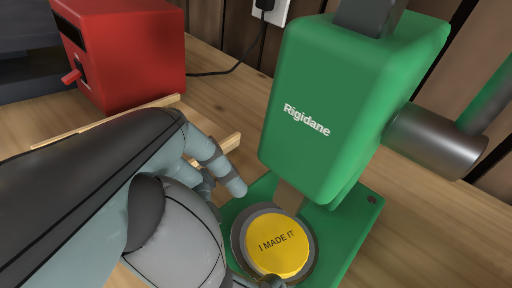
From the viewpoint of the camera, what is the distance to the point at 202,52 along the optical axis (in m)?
0.603

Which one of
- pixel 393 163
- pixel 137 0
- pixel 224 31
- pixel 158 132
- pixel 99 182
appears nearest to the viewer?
pixel 99 182

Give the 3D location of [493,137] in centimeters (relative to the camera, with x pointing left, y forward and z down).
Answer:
(-33.6, 35.0, -0.9)

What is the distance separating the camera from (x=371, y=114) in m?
0.100

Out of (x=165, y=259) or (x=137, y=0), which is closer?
(x=165, y=259)

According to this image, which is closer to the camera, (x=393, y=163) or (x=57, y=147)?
(x=57, y=147)

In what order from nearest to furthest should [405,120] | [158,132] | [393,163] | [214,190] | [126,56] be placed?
1. [158,132]
2. [405,120]
3. [214,190]
4. [126,56]
5. [393,163]

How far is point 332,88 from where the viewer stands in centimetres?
10.5

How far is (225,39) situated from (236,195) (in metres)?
0.506

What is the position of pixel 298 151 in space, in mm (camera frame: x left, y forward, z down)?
(-23, 132, 4)

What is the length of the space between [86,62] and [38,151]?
1.022 feet

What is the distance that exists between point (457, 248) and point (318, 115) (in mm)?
304

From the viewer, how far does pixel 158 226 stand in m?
0.081

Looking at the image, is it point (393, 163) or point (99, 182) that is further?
point (393, 163)

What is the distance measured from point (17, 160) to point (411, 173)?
0.439m

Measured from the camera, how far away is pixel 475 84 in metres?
0.339

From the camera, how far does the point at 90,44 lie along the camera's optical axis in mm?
295

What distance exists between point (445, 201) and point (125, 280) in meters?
0.403

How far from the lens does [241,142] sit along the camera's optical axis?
37.2 centimetres

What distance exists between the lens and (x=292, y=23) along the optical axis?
107mm

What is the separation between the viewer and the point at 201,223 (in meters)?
0.092

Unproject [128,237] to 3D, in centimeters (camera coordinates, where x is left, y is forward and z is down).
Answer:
(4.0, 7.7, 2.9)

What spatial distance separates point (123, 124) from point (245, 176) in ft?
0.765
